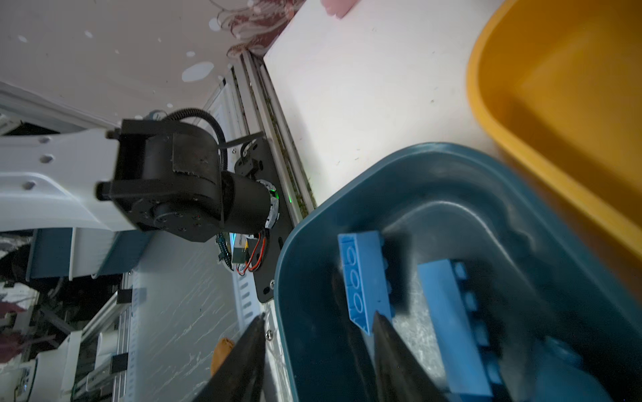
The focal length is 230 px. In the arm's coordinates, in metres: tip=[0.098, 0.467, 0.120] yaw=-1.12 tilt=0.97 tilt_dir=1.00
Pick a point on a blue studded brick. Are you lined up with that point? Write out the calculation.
Blue studded brick: pixel (365, 278)
Going straight down, the gripper lands at: (402, 306)
Gap right in the image ~ -0.012 m
Gap up in the image ~ 0.019 m
Image right, in the arm's axes = (cos(yaw), sin(yaw)) = (cos(-1.12), sin(-1.12)) = (0.436, -0.900)
Image up, in the arm's axes = (-sin(yaw), cos(yaw)) = (0.900, 0.436)
Move = gap right * image right + gap up * image up = -0.012 * (0.436, -0.900) + 0.019 * (0.900, 0.436) = (0.012, 0.019) m
Target = tip + move = (0.098, 0.467) + (0.012, 0.019) = (0.110, 0.486) m
Distance to move = sqrt(0.012**2 + 0.019**2) = 0.022 m
Lined up (within 0.02 m)? 0.022 >= 0.02, so no
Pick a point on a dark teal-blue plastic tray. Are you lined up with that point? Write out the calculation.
Dark teal-blue plastic tray: pixel (347, 195)
Going straight down, the gripper lands at: (402, 306)
Gap right in the image ~ -0.008 m
Gap up in the image ~ 0.068 m
Image right, in the arm's axes = (cos(yaw), sin(yaw)) = (cos(-1.12), sin(-1.12)) = (0.436, -0.900)
Image up, in the arm's axes = (-sin(yaw), cos(yaw)) = (0.900, 0.436)
Move = gap right * image right + gap up * image up = -0.008 * (0.436, -0.900) + 0.068 * (0.900, 0.436) = (0.058, 0.037) m
Target = tip + move = (0.098, 0.467) + (0.058, 0.037) = (0.156, 0.504) m
Distance to move = sqrt(0.058**2 + 0.037**2) = 0.069 m
Lined up (within 0.02 m)? 0.069 >= 0.02, so no
